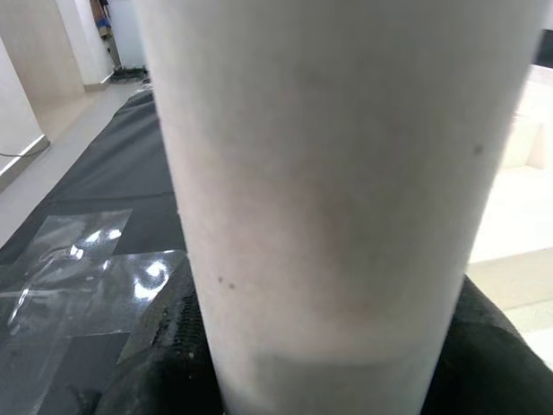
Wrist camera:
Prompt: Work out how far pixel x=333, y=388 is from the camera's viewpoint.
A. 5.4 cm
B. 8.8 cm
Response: A

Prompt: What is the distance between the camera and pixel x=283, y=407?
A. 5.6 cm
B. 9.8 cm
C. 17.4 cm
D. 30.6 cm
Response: A

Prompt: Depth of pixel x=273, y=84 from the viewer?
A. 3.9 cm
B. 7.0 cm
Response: A

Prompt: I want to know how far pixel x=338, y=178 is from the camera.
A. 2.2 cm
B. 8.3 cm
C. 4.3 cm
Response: C

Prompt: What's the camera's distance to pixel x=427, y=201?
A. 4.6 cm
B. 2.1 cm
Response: A

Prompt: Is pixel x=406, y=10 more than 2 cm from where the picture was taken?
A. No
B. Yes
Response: B

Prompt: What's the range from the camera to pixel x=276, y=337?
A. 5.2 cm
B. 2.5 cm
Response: A

